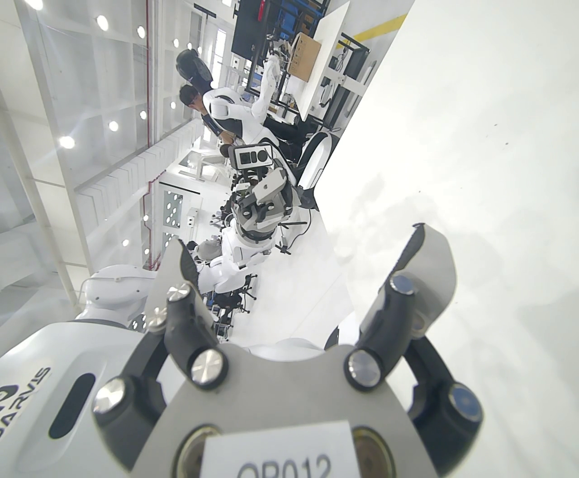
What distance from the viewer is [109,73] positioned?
3.489 meters

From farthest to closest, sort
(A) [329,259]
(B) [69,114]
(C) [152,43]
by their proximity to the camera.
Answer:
(C) [152,43] > (B) [69,114] > (A) [329,259]

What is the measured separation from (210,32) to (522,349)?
20.997ft

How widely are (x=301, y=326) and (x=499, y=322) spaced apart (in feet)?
6.437

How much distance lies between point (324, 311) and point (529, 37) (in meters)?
1.689

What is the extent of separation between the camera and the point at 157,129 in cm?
468.9

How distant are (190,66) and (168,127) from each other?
4.803 meters

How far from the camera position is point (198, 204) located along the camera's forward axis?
4894mm

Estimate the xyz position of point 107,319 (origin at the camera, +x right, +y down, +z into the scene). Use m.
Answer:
(-0.392, 0.192, 0.402)

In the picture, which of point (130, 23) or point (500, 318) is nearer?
point (500, 318)

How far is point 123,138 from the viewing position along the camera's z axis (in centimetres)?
412.2

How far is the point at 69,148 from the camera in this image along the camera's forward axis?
3.229m

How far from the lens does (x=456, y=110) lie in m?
0.251

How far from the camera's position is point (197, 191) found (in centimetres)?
481.8

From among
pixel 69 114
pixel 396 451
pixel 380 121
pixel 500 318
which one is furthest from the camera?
pixel 69 114

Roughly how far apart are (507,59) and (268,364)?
341 mm

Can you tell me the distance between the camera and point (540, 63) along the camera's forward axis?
18.1cm

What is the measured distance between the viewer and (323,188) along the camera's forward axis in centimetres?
61.5

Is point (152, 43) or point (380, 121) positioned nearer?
point (380, 121)

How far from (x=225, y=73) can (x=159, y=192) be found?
3068mm

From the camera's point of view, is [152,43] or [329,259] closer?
[329,259]

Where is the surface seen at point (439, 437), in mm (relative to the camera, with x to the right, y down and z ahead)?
(41, 65, 61)

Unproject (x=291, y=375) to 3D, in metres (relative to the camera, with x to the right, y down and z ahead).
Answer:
(-0.004, 0.048, 0.063)
